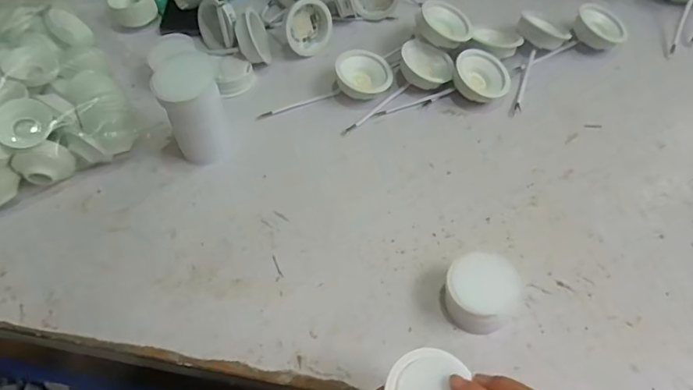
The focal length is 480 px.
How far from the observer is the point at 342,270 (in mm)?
486

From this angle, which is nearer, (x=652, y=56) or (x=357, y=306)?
(x=357, y=306)

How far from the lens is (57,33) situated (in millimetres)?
614

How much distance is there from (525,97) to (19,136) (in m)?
0.580

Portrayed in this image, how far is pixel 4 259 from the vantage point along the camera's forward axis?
1.662 ft

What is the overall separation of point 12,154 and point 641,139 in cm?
70.1

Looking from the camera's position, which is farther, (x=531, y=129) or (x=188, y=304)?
(x=531, y=129)

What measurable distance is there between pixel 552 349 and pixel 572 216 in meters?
0.149

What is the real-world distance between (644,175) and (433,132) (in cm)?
23.6

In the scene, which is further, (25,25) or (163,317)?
(25,25)

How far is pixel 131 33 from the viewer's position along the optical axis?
27.32 inches

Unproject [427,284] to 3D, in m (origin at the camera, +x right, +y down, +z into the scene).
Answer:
(0.079, 0.087, 0.472)

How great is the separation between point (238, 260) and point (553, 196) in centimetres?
34.2

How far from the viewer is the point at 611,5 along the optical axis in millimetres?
700

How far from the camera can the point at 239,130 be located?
1.911ft

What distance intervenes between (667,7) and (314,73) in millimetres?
506

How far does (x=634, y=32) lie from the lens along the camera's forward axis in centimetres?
66.5

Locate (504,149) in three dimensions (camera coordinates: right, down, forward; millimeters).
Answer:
(183, -53, 560)

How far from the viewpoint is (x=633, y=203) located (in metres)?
0.515

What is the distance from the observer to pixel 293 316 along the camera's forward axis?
1.516 feet

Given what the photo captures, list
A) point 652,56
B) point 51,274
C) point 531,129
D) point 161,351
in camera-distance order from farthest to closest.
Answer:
point 652,56 > point 531,129 > point 51,274 > point 161,351

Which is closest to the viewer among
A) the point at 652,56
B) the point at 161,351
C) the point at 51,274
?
the point at 161,351

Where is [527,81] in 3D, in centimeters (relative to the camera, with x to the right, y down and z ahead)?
(23.1, -14.5, 61.8)
